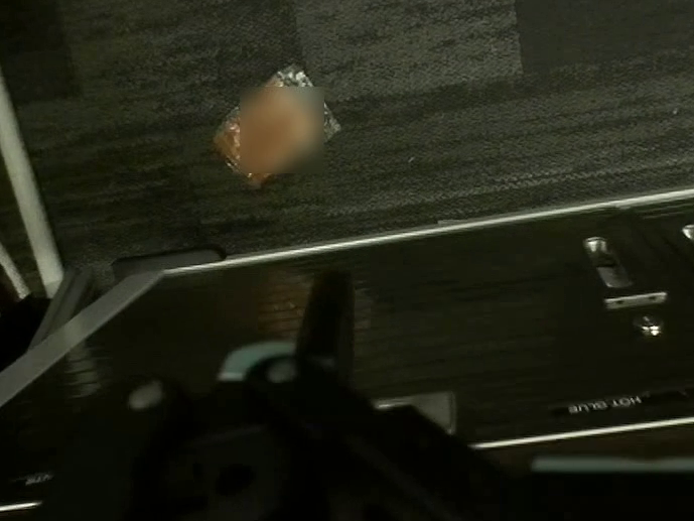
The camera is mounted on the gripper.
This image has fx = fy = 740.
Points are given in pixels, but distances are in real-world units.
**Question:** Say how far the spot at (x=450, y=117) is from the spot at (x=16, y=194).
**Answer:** Approx. 2.4 feet.

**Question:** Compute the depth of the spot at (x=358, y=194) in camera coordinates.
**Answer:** Approx. 4.0 feet.

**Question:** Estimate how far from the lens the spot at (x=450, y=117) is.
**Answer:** Approx. 3.8 feet.

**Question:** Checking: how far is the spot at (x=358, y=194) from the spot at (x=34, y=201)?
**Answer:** Approx. 1.7 feet.

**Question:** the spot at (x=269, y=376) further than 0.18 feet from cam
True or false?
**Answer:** True.

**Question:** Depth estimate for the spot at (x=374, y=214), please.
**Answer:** Approx. 4.0 feet.

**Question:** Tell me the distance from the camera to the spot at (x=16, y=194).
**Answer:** Approx. 4.2 feet.

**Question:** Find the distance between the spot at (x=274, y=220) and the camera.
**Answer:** Approx. 4.1 feet.

